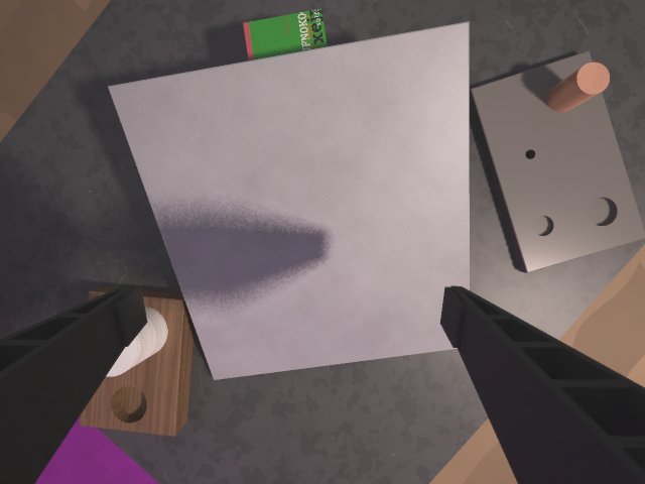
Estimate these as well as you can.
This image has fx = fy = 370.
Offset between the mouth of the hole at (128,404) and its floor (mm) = 8
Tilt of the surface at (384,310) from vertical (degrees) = 67
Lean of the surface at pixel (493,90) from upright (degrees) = 90
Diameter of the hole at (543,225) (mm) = 12
